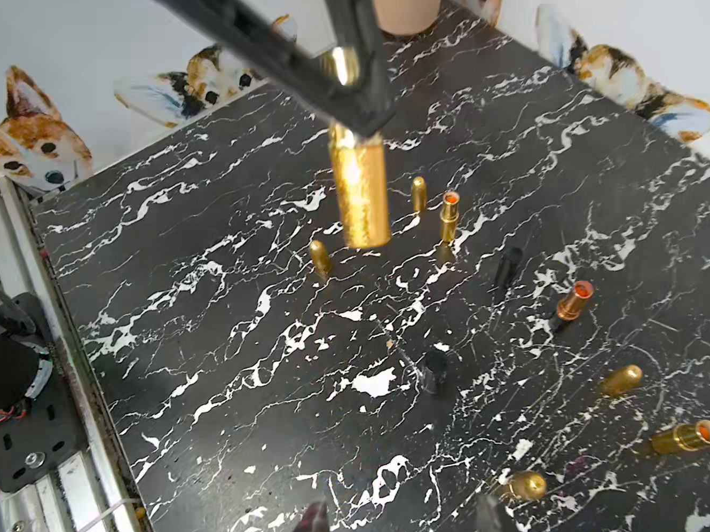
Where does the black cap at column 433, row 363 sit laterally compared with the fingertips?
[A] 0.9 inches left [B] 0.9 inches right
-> B
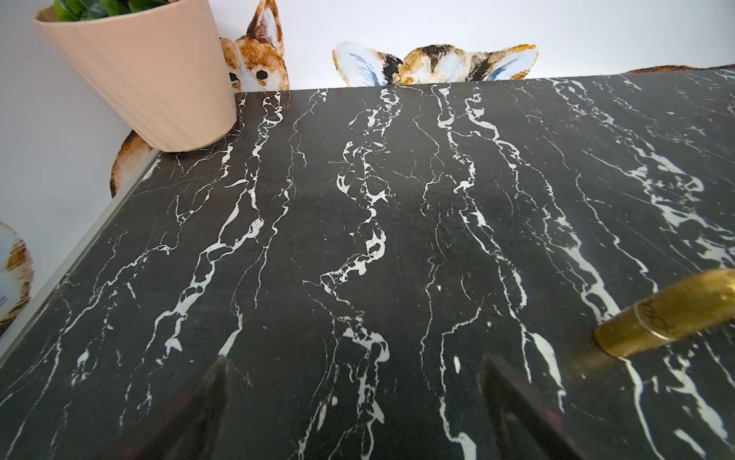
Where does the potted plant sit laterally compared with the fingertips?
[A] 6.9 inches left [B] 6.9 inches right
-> A
